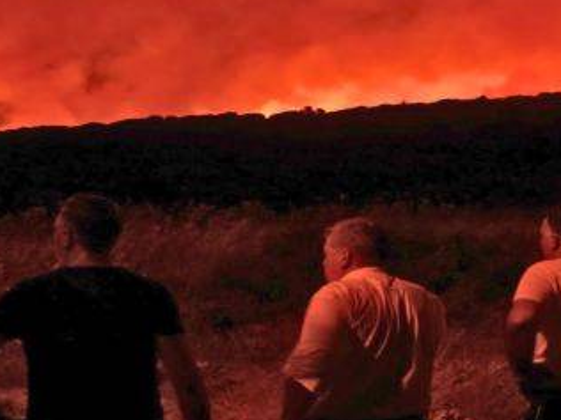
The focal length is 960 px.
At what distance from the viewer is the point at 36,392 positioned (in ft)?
9.09

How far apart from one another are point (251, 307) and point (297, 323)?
917 millimetres

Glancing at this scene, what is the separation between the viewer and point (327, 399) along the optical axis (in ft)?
10.4

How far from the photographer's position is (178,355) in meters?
2.90

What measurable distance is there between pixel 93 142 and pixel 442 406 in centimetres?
2755

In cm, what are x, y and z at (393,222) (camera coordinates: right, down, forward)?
(214, 24, 1819)

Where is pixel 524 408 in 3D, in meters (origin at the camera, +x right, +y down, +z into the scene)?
(1.97, 1.60, 7.70)

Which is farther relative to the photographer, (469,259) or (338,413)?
(469,259)

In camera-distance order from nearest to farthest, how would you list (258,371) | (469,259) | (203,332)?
1. (258,371)
2. (203,332)
3. (469,259)

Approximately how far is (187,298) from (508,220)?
25.6ft

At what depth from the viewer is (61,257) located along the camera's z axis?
2.89m

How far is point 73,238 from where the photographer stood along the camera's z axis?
2847mm

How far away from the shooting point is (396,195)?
2340 cm

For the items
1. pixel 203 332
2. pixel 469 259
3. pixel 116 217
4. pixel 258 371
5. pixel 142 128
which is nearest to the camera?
pixel 116 217

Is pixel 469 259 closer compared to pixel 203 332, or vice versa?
pixel 203 332

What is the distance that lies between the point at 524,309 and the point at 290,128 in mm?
33222

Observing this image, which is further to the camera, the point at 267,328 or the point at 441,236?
the point at 441,236

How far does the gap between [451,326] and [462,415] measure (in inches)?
146

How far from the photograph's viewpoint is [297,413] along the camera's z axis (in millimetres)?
3159

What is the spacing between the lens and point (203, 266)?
47.6 feet

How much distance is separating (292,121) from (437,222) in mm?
20535

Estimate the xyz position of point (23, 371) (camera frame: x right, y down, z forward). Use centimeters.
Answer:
(-253, 160, 980)

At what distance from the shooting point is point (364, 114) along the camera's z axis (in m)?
39.3
